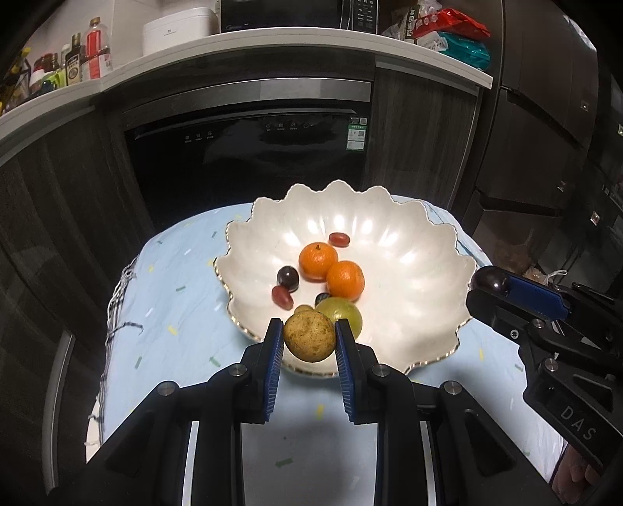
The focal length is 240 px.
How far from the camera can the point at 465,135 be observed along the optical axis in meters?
0.48

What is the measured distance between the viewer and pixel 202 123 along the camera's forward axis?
0.42 meters

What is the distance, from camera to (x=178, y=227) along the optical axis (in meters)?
0.37

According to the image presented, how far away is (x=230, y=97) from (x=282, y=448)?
57.1 cm

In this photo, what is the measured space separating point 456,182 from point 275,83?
57.8 cm

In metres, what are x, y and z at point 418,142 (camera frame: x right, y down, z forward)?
(0.282, -0.314, 0.506)

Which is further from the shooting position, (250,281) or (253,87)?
(253,87)

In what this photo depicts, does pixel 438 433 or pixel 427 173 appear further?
pixel 427 173

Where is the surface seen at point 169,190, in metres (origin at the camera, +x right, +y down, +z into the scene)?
(-0.355, -0.192, 0.517)

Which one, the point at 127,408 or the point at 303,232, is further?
the point at 303,232

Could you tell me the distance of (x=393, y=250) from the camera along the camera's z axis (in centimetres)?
31.7

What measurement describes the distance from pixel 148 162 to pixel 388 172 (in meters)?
0.61

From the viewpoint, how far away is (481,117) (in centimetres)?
43.3

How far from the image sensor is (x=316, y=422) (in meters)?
0.18

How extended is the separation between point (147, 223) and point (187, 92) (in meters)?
0.38

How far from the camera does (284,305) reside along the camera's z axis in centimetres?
25.0

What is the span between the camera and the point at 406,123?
46.8cm
